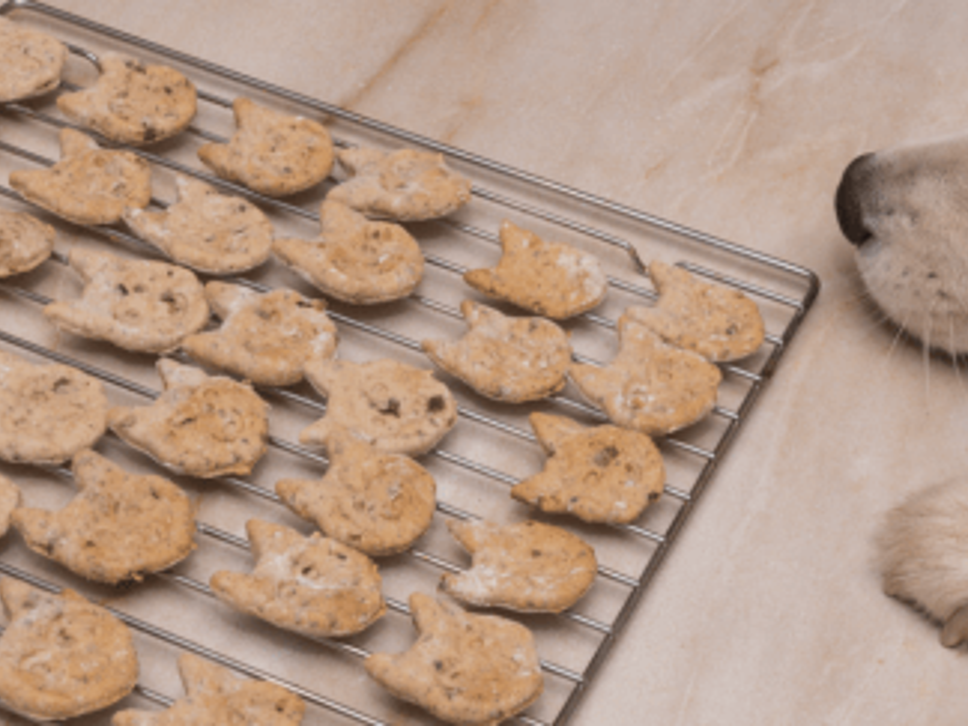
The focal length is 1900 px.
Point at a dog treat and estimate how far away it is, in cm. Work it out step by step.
Position in the image: (112, 524)
Endpoints: (13, 524), (195, 521)
Span in the image = √((195 - 13)² + (524 - 521)²) = 182 px
True span ≈ 5.0 cm
Distance from the camera = focal length × true span / span in the image = 1900 × 5.0 / 182 = 52.2 cm
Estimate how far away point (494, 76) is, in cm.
69.0
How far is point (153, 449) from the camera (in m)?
0.54
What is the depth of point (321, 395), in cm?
56.8
